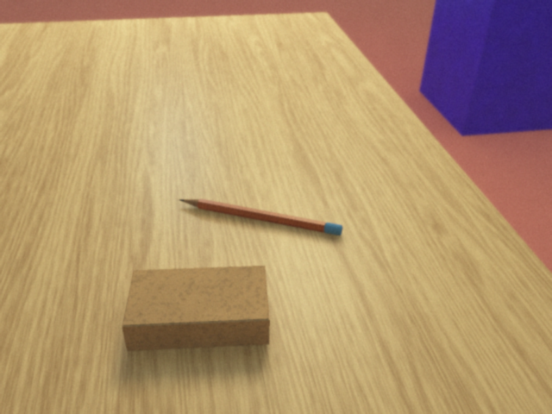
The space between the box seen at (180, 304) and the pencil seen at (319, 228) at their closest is 62mm.
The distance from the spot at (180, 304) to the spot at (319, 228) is 120mm.
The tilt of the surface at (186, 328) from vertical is 2 deg.
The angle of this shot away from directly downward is 54 deg.
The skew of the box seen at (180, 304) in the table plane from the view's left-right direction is 4 deg.
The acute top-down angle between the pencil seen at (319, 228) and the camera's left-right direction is 16 deg.
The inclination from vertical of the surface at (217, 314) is 90 deg.
